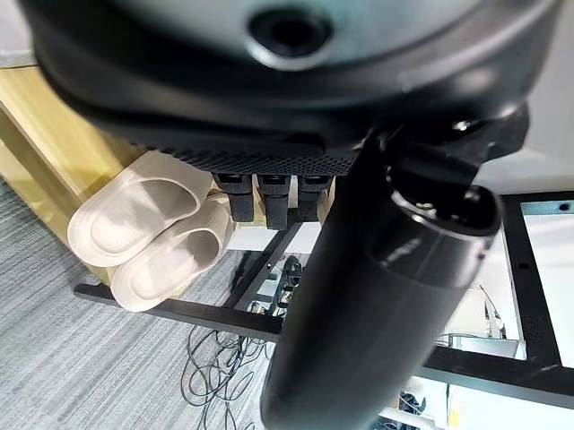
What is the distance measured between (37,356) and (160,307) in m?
0.400

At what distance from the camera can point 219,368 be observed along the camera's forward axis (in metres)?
0.969

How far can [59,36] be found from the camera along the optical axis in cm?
4.2

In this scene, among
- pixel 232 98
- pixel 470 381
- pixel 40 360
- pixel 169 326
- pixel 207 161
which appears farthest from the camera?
pixel 169 326

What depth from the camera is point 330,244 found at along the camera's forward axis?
0.189 feet

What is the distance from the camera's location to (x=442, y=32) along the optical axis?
1.54 inches

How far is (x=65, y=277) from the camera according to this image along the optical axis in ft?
1.868

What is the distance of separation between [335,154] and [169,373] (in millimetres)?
945

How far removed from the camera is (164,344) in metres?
0.784

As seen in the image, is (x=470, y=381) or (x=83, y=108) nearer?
(x=83, y=108)

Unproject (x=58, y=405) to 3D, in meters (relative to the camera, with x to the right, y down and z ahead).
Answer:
(-0.509, 0.373, 0.563)

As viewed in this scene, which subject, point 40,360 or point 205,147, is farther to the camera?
point 40,360

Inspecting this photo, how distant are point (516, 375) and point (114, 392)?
824mm

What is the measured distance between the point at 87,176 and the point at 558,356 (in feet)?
1.742

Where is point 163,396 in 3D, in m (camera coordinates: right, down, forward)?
(-0.396, 0.487, 0.788)

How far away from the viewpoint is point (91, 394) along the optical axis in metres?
0.622

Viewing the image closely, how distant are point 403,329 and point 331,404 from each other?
2.8 centimetres

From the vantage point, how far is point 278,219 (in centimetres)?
17.7

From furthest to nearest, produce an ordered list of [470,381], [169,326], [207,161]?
[169,326] → [470,381] → [207,161]

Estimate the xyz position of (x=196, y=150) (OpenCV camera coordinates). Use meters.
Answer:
(-0.025, -0.019, 0.065)

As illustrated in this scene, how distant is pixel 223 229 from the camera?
0.444m

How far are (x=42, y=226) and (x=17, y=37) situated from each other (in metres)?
0.377
